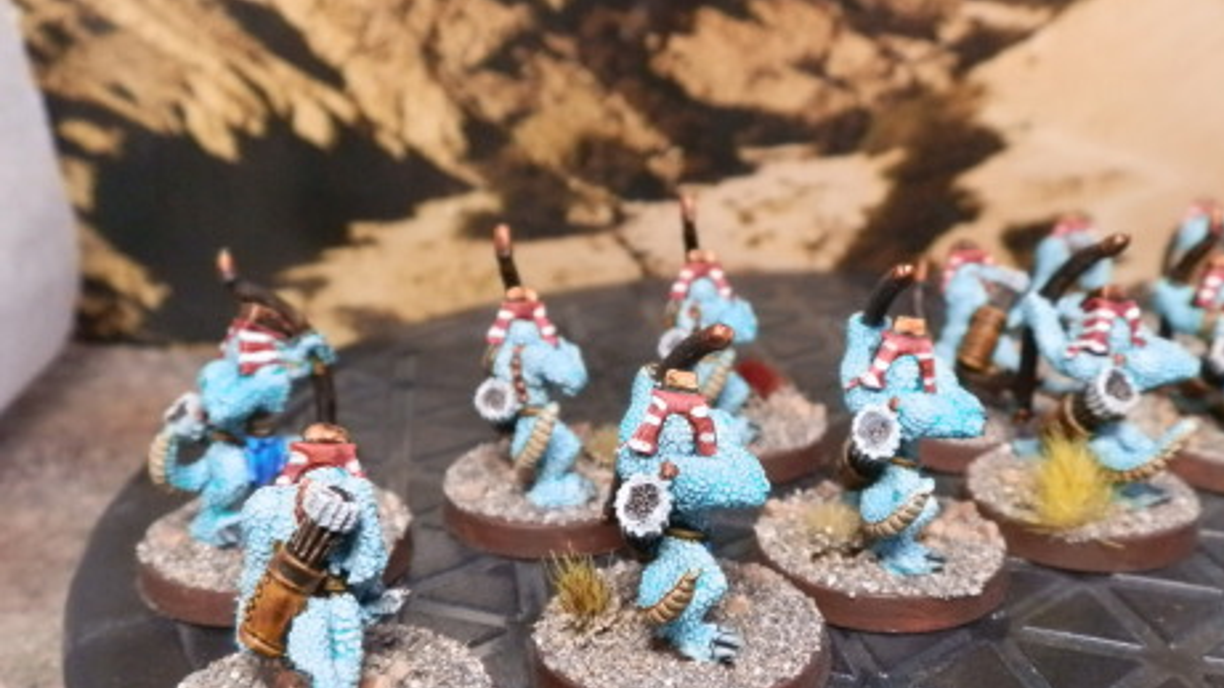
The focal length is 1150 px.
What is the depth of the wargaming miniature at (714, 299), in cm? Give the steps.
Edges: (679, 211), (824, 444)
Physical size: about 3.3 cm
Size in pixels = sqrt((824 - 679)^2 + (444 - 211)^2) = 274 px
Distance from the camera = focal length * physical size / size in pixels = 1150 * 3.3 / 274 = 13.9 cm
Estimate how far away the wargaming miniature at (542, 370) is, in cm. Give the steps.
Edges: (496, 224), (542, 557)
Physical size: about 3.5 cm
Size in pixels = sqrt((542 - 496)^2 + (557 - 224)^2) = 336 px
Distance from the camera = focal length * physical size / size in pixels = 1150 * 3.5 / 336 = 12.0 cm
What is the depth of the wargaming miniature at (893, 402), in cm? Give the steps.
Edges: (898, 264), (898, 634)
Physical size: about 3.5 cm
Size in pixels = 634 - 264 = 370 px
Distance from the camera = focal length * physical size / size in pixels = 1150 * 3.5 / 370 = 10.9 cm
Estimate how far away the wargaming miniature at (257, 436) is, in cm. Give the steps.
Edges: (227, 247), (227, 628)
Physical size: about 3.6 cm
Size in pixels = 628 - 247 = 381 px
Distance from the camera = focal length * physical size / size in pixels = 1150 * 3.6 / 381 = 10.9 cm
